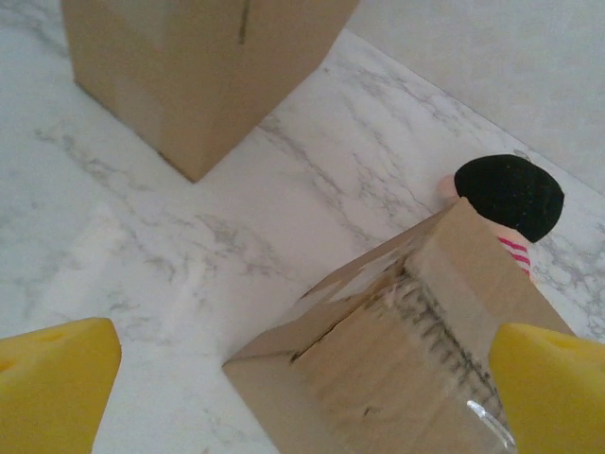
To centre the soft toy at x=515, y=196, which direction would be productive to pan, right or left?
right
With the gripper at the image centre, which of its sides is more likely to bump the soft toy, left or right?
right
